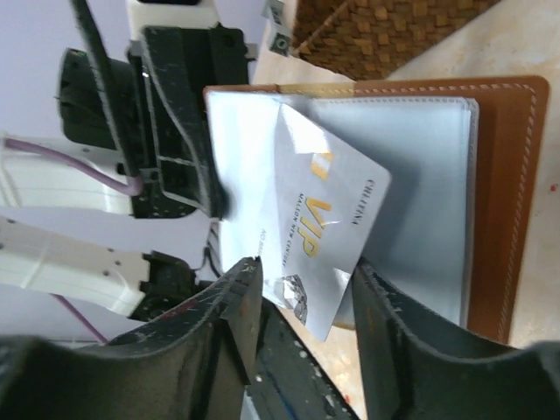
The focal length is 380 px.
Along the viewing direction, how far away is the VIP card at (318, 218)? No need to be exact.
14 cm, roughly.

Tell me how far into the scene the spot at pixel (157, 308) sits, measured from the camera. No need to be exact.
48 cm from the camera.

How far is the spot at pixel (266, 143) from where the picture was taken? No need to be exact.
Somewhere near 15 cm.

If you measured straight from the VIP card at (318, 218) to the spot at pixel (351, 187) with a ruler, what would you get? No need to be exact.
Best guess: 2 cm.

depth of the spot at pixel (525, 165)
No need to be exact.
Roughly 10 cm.

